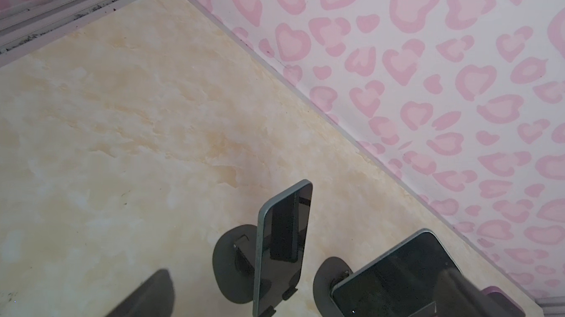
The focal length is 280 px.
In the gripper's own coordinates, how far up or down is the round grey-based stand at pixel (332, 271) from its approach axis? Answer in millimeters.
Down by 281 millimeters
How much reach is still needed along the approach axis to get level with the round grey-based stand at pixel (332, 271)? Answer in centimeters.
22.1 centimeters
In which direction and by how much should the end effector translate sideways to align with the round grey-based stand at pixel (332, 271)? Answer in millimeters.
Right by 47 millimeters
